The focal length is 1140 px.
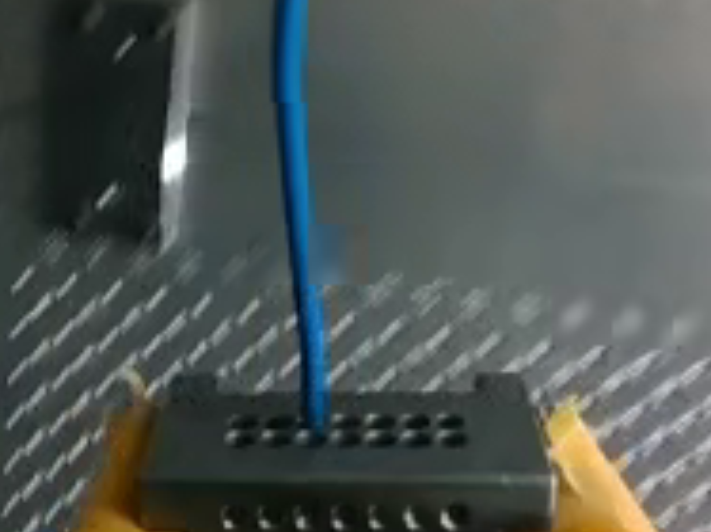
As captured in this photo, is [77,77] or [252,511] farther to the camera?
[77,77]

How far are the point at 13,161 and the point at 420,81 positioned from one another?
172 millimetres

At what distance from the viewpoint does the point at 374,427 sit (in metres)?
0.120

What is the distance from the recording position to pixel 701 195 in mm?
436

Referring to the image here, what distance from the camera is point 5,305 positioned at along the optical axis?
1.601 ft

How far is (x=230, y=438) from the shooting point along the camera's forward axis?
0.117m

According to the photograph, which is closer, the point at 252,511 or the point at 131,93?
the point at 252,511

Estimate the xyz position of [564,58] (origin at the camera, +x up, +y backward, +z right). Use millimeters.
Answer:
(78, -434, 78)

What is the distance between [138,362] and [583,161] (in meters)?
0.202

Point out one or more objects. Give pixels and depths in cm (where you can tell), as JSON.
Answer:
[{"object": "grey connector", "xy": [347, 465], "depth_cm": 11.2}, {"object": "blue cable", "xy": [298, 142]}]

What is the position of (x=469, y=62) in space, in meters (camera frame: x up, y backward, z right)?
(0.078, -0.439, 0.043)

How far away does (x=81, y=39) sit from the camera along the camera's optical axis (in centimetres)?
45.6

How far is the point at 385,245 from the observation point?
18.03 inches

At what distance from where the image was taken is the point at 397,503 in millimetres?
111

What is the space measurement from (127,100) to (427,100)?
0.120 meters

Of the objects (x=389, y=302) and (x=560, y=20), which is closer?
(x=560, y=20)

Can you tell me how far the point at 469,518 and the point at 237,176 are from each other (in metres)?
0.360

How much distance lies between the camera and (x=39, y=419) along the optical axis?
0.497 metres
